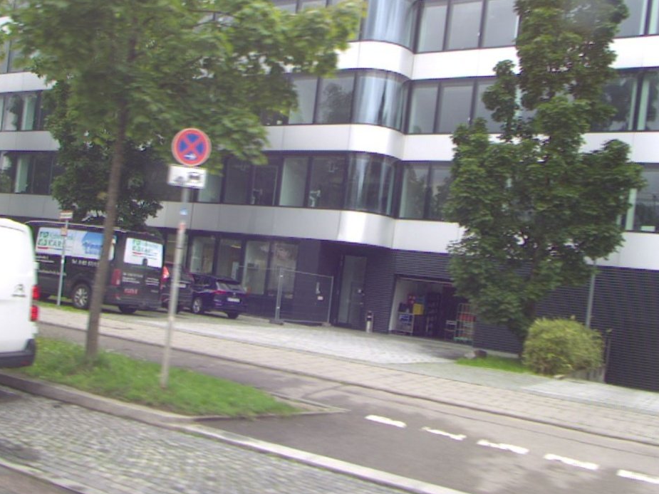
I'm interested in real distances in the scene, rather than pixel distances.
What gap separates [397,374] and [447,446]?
4664 millimetres

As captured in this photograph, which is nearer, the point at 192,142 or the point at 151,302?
the point at 192,142

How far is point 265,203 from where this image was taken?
34624 millimetres

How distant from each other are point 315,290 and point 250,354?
15398 millimetres

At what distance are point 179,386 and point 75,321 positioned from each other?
7.45 meters

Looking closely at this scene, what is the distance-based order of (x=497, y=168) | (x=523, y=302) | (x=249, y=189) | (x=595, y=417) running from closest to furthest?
(x=595, y=417)
(x=497, y=168)
(x=523, y=302)
(x=249, y=189)

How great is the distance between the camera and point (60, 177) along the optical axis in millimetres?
28055

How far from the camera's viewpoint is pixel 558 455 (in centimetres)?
749

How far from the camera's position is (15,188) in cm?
3719

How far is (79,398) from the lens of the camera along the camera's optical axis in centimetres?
761

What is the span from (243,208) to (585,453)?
23.3 meters

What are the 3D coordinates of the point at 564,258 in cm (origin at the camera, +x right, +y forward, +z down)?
(622, 1930, 31)

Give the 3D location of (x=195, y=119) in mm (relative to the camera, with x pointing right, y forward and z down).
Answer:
(-1682, 8777, -1529)

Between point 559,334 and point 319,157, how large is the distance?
14.0 meters

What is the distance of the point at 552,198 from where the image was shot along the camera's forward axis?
18.1 m

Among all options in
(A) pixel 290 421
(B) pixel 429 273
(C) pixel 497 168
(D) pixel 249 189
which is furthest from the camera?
(D) pixel 249 189

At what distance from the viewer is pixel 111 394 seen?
776 centimetres

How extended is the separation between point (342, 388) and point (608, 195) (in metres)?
11.7

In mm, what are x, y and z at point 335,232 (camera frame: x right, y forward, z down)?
(222, 27616, -524)

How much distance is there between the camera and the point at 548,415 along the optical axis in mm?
9597

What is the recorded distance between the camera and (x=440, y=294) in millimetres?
32443

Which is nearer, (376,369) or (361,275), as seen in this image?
(376,369)

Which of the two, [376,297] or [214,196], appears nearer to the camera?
[376,297]
